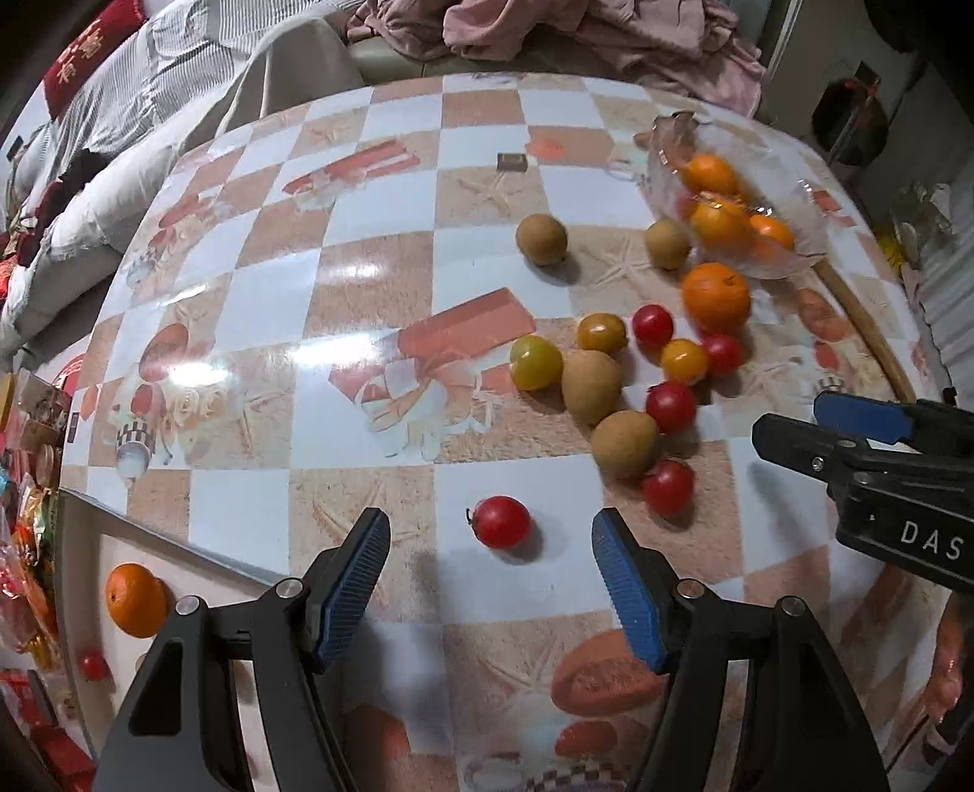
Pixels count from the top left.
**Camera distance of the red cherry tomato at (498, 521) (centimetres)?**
12.6

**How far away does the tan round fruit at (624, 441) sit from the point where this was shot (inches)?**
5.0

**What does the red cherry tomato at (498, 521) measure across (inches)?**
0.8

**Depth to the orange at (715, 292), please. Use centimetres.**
14.2

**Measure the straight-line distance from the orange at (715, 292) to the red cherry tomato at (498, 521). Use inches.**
5.4

